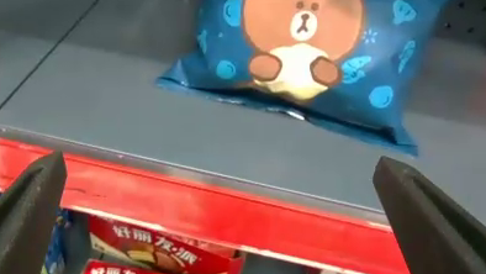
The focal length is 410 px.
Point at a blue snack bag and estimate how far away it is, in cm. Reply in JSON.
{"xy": [315, 29], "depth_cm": 24.1}
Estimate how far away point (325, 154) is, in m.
0.275
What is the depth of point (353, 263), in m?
0.265
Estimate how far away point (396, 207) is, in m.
0.108
